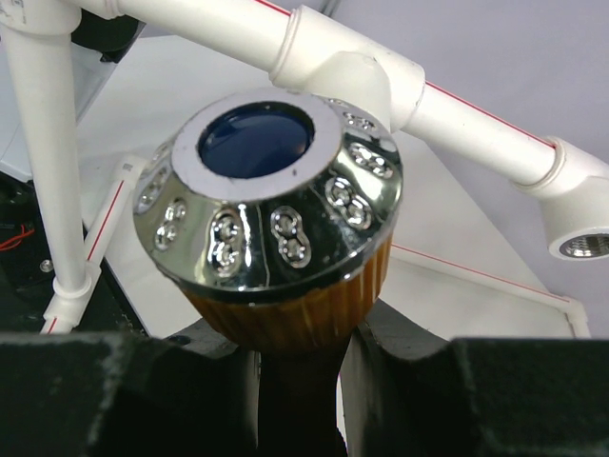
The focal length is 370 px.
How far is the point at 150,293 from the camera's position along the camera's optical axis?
455 millimetres

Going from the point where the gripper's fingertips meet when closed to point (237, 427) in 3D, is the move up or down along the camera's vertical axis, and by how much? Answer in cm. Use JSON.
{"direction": "down", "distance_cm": 2.1}

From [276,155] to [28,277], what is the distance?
0.47m

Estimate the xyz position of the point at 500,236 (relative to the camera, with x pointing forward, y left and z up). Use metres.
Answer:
(0.775, -0.401, -0.011)

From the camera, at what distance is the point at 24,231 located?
42.5 cm

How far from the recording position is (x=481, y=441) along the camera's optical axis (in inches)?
1.22

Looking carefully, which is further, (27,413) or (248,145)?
(248,145)

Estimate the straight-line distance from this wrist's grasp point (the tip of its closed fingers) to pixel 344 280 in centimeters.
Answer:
8.6

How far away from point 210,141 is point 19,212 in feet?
1.45

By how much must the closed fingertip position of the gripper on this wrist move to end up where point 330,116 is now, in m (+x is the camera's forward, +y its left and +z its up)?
(-0.076, -0.006, 0.039)

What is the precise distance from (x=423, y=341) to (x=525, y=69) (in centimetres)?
78.2

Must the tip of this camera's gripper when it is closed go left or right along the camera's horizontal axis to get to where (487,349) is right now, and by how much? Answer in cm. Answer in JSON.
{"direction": "right", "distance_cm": 1.8}

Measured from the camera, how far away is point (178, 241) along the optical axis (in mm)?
65

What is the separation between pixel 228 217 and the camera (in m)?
0.06

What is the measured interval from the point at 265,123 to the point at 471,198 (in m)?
0.82

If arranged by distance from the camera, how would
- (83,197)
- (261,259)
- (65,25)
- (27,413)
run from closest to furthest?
(27,413)
(261,259)
(65,25)
(83,197)

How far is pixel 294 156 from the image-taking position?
0.228ft

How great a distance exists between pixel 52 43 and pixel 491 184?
0.80 metres

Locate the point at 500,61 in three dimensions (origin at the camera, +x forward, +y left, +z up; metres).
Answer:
(0.704, -0.367, 0.325)

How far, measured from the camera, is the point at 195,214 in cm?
6.4

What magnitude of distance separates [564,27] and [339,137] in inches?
30.06

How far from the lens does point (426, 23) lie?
30.67 inches

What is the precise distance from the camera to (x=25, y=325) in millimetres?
394

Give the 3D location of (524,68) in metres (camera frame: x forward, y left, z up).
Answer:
(0.680, -0.399, 0.301)

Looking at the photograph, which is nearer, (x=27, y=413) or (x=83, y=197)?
(x=27, y=413)

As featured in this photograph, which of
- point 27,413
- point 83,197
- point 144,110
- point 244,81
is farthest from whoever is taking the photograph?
point 244,81

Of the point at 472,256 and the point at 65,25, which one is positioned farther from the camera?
the point at 472,256
